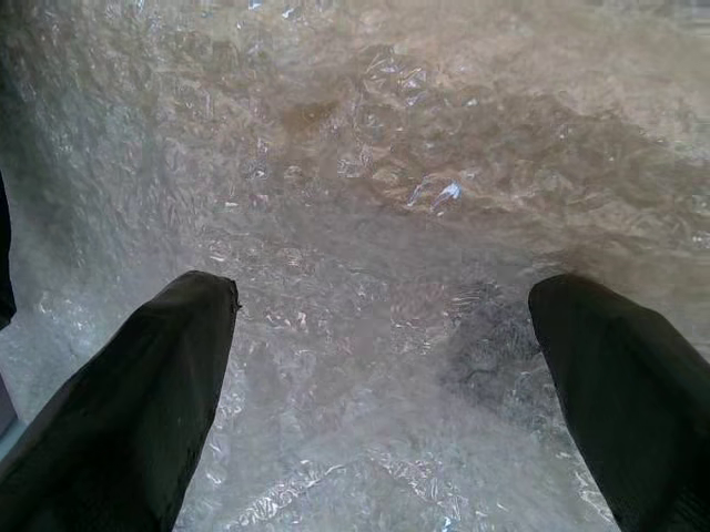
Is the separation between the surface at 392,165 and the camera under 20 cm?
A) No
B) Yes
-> B
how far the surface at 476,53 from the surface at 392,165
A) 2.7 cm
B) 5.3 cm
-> A
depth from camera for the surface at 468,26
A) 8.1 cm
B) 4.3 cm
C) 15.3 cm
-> A
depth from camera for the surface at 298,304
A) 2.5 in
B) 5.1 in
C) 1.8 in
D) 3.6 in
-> B
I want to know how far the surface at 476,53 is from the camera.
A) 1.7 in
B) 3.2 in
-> B
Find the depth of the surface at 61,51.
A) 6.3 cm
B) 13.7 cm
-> B
